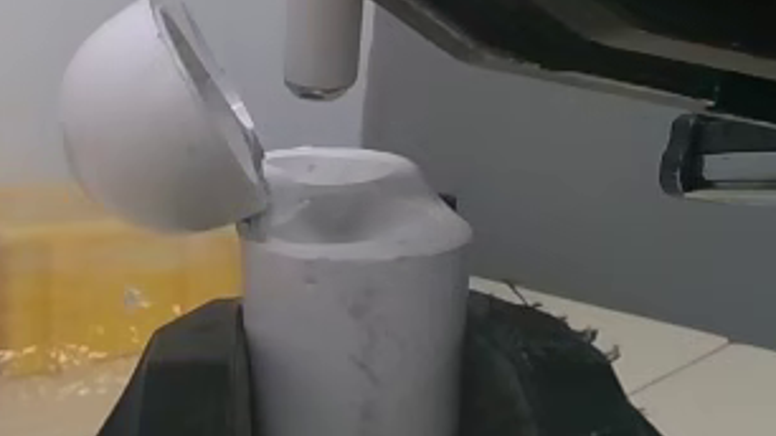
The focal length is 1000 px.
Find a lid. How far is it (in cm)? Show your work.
Pixel: (161, 143)
Opposite edges: (94, 32), (211, 228)
Size in pixels = sqrt((211 - 94)**2 + (228 - 32)**2) = 228 px
True size ~ 1.8 cm
Distance = focal length * true size / size in pixels = 1000 * 1.8 / 228 = 7.9 cm
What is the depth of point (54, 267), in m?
0.49
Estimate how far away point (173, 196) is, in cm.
7.9
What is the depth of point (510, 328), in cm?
8.4
